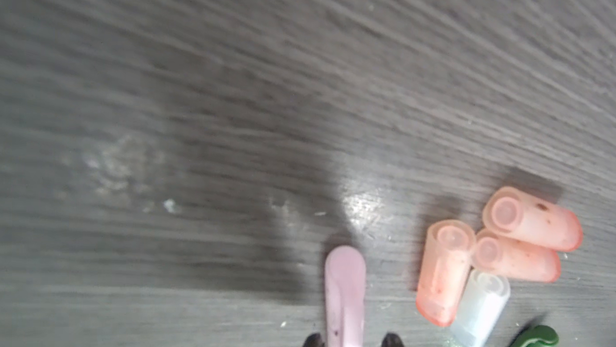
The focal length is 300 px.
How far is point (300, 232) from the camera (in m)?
0.087
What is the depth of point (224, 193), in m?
0.073
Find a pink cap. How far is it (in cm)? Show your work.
Location: (344, 262)
Opposite edges: (326, 318), (363, 318)
Size in the image = 363 - 326 = 37 px
Physical size ≈ 1.2 cm
Depth = focal length * physical size / size in the image = 300 * 1.2 / 37 = 9.7 cm
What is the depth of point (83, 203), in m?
0.064
